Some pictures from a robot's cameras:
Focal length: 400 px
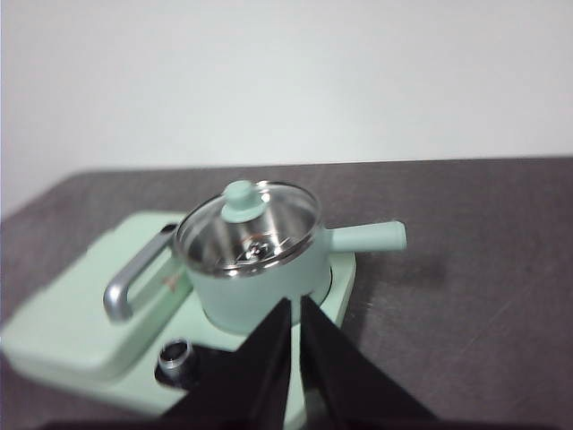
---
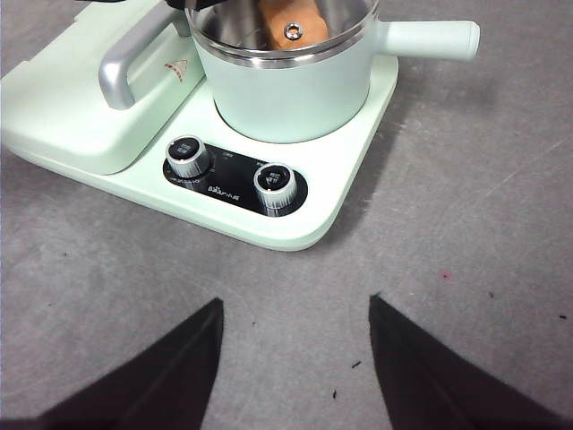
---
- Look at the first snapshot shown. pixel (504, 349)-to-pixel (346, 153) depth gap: 40.3 cm
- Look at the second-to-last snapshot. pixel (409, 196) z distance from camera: 67.4 cm
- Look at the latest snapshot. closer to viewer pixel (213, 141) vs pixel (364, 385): pixel (364, 385)
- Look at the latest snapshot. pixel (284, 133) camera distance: 35.1 cm
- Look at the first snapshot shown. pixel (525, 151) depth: 70.1 cm
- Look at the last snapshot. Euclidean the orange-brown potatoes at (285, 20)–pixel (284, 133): 9.0 cm
